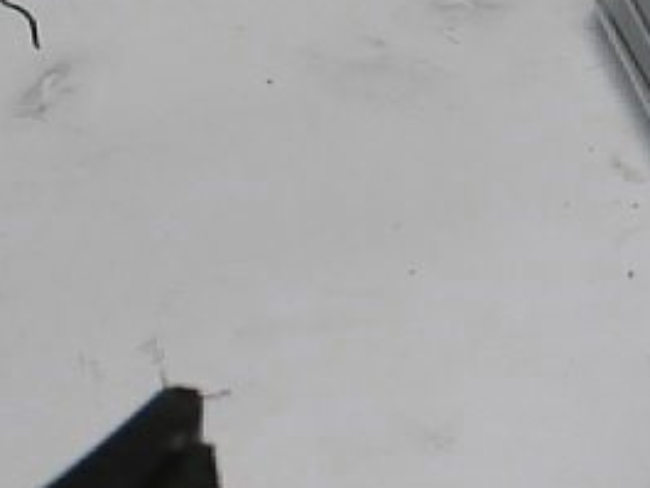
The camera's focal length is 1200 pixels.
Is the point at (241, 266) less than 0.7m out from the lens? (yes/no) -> Yes.
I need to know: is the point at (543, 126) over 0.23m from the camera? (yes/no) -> Yes.
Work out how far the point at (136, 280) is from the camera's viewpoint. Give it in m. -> Approximately 0.435m.
